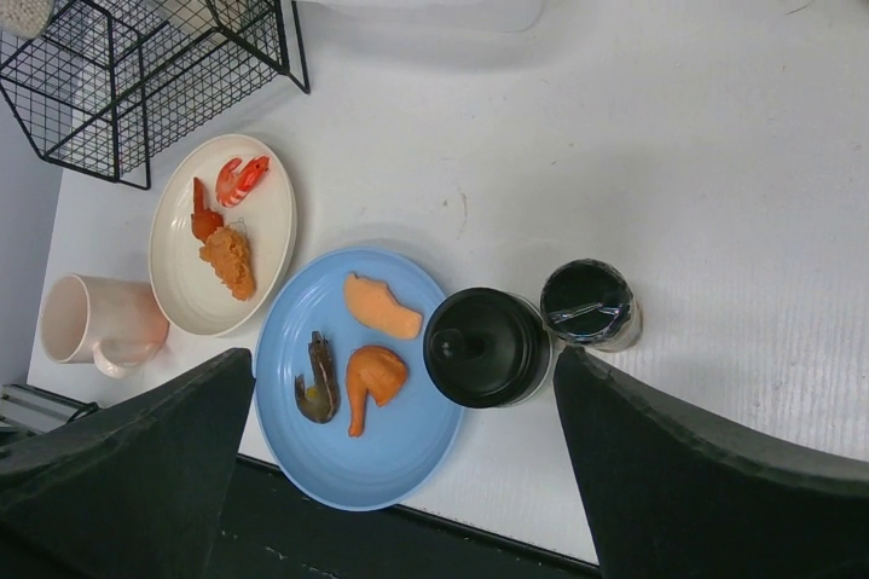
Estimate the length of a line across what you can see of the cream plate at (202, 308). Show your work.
Real size ≈ 19.7 cm
Edges: (191, 331), (255, 140)
Size in pixels = √((255 - 191)² + (331 - 140)²) = 201 px
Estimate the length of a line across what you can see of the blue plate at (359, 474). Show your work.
Real size ≈ 20.1 cm
Edges: (335, 252), (374, 509)
Size in pixels = √((374 - 335)² + (509 - 252)²) = 260 px
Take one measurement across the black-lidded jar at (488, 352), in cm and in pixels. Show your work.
Real size ≈ 5.9 cm
Edges: (488, 288), (488, 406)
Size in pixels = 406 - 288 = 118 px
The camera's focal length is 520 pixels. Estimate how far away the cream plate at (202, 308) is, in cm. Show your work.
Depth = focal length · real size / size in pixels = 520 · 19.7 / 201 = 51.0 cm
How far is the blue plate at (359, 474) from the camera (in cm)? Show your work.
Depth = focal length · real size / size in pixels = 520 · 20.1 / 260 = 40.2 cm
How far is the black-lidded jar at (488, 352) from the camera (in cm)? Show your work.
Depth = focal length · real size / size in pixels = 520 · 5.9 / 118 = 26.0 cm
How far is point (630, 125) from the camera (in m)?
0.347
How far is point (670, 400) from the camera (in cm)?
10.2
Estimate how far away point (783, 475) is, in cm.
6.1
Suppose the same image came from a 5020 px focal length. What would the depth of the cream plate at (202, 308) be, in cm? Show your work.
Depth = focal length · real size / size in pixels = 5020 · 19.7 / 201 = 492.0 cm
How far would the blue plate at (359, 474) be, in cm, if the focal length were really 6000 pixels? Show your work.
Depth = focal length · real size / size in pixels = 6000 · 20.1 / 260 = 463.8 cm
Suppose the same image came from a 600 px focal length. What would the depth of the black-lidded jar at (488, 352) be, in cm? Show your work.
Depth = focal length · real size / size in pixels = 600 · 5.9 / 118 = 30.0 cm
